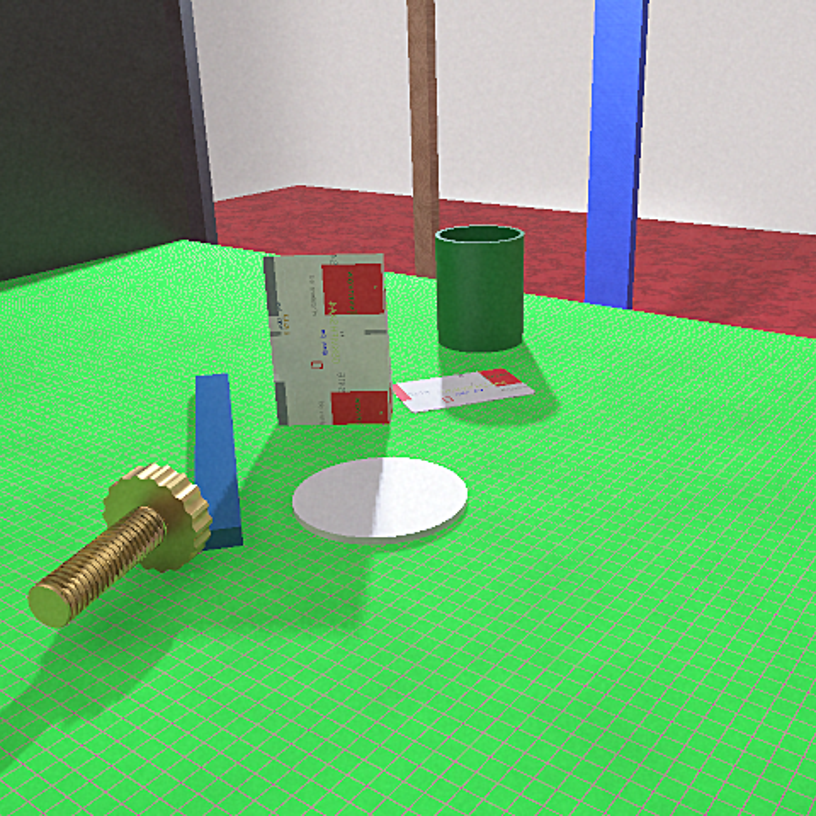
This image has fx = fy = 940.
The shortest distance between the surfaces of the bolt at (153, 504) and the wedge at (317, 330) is 6.1 inches.
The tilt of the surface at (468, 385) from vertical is 90°.
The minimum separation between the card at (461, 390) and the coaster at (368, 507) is 3.0 inches.
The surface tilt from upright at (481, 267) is 0°.
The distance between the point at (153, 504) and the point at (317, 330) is 7.0 inches.
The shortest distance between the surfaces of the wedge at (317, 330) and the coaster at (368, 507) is 2.3 inches.
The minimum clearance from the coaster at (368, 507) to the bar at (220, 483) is 1.0 inches.
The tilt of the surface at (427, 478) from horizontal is 0°.
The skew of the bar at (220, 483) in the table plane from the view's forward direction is 11°.
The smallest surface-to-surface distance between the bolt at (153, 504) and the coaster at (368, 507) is 2.0 inches.
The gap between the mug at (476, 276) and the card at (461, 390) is 1.5 inches.
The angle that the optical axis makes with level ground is 22°.
